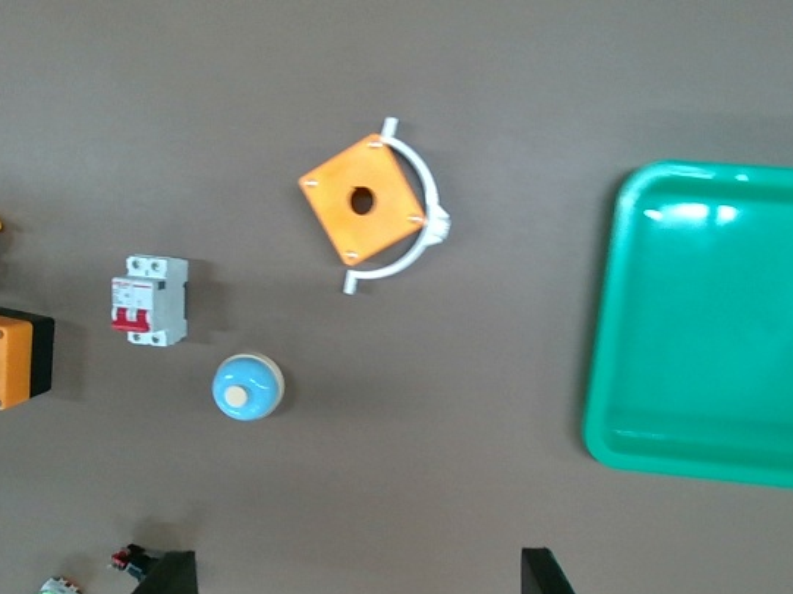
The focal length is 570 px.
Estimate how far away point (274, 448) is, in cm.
55.9
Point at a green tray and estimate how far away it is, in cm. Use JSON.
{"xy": [745, 323], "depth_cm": 48.7}
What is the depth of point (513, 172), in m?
0.481
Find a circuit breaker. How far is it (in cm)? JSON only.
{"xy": [150, 299], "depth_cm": 47.5}
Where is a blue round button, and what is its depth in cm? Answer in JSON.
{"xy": [248, 389], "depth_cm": 51.1}
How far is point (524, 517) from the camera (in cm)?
54.9
